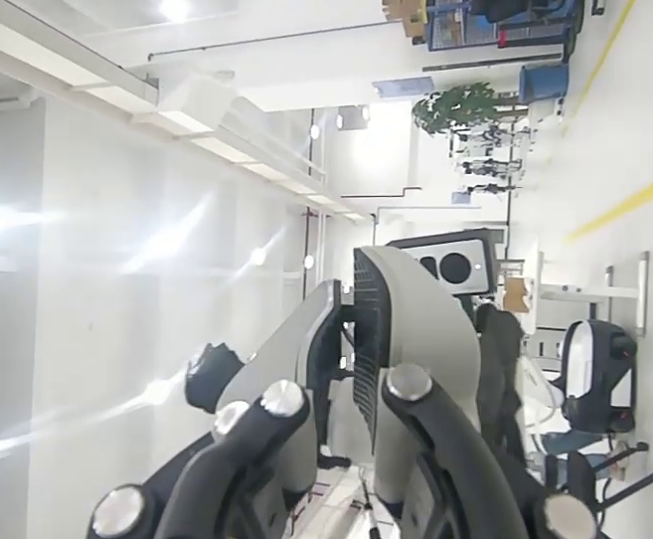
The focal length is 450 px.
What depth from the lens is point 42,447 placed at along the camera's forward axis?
14.806ft

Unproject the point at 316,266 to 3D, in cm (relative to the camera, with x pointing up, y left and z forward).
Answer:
(5.4, 15.6, 846.1)

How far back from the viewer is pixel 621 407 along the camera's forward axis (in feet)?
8.407

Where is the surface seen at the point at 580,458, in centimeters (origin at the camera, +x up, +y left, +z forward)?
(-97.5, -131.3, 219.4)

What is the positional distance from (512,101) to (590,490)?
15.596 ft

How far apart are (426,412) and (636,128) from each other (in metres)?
3.484

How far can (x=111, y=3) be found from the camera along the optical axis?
16.765 feet

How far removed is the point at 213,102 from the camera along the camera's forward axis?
5.685 metres

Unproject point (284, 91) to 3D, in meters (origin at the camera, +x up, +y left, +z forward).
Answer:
(2.362, 0.536, 5.966)

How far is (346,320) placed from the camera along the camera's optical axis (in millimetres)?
124

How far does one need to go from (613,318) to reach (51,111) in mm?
5545

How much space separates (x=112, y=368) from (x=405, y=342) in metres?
5.720

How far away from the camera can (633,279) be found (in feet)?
8.670

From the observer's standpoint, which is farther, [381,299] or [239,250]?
[239,250]

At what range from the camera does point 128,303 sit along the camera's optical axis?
211.42 inches

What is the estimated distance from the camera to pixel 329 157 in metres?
8.147

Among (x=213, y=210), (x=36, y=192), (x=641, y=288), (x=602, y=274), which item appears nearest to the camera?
(x=641, y=288)

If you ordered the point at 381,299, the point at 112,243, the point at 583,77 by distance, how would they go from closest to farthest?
the point at 381,299
the point at 583,77
the point at 112,243

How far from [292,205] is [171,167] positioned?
2.546m

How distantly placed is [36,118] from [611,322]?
5.602 meters

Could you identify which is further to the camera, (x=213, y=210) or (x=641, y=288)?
(x=213, y=210)

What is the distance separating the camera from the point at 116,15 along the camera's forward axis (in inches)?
204.85

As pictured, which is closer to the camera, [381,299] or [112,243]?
[381,299]
